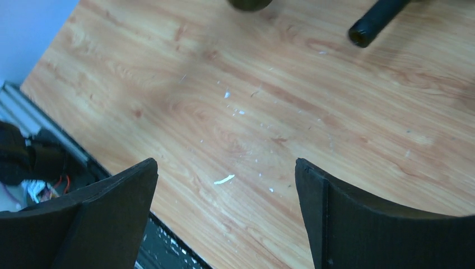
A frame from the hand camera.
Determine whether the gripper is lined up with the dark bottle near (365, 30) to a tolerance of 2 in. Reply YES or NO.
NO
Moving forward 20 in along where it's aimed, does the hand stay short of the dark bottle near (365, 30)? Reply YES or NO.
NO
